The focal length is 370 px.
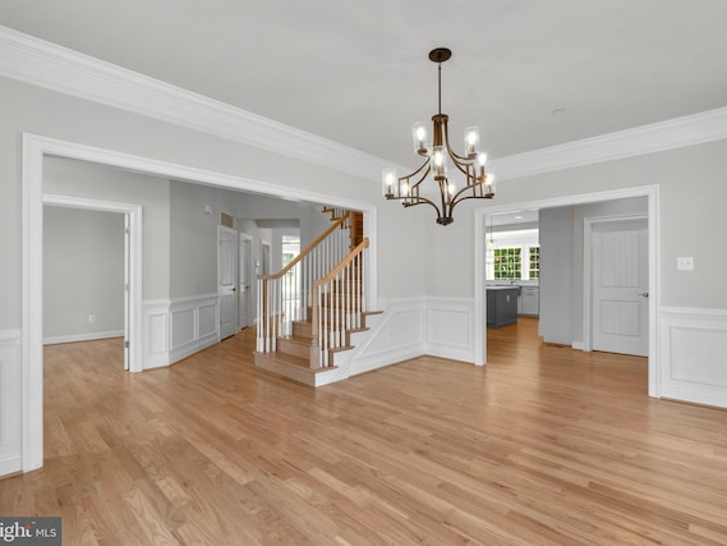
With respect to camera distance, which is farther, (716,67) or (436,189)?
(436,189)

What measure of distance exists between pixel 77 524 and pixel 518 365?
4.75 metres

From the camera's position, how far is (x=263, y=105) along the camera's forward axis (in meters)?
3.36

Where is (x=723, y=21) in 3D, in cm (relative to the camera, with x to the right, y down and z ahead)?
(214, -149, 209)

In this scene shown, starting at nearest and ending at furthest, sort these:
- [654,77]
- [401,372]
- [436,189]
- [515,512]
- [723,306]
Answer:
1. [515,512]
2. [654,77]
3. [723,306]
4. [401,372]
5. [436,189]

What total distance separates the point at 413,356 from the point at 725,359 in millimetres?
3448

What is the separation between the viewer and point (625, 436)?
279 cm

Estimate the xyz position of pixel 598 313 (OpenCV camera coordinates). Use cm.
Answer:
(378, 65, 577)

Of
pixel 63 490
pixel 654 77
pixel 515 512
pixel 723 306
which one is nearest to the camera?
pixel 515 512

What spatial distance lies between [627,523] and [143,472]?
282cm

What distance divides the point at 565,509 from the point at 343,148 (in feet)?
12.8

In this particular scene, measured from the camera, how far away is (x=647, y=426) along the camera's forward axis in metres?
2.98

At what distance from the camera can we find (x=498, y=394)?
12.6 ft

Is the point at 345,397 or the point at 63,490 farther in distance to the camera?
the point at 345,397

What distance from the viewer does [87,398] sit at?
12.9ft

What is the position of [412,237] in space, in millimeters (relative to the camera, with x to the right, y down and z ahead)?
(743, -539, 5562)

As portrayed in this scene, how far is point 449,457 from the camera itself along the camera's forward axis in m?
2.54

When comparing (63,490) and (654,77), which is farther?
(654,77)

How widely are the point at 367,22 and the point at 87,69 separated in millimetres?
2033

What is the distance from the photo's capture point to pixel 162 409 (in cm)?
356

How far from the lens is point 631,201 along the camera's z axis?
534 centimetres

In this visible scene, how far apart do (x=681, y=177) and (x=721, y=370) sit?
1892 mm

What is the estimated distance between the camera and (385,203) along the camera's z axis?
522cm
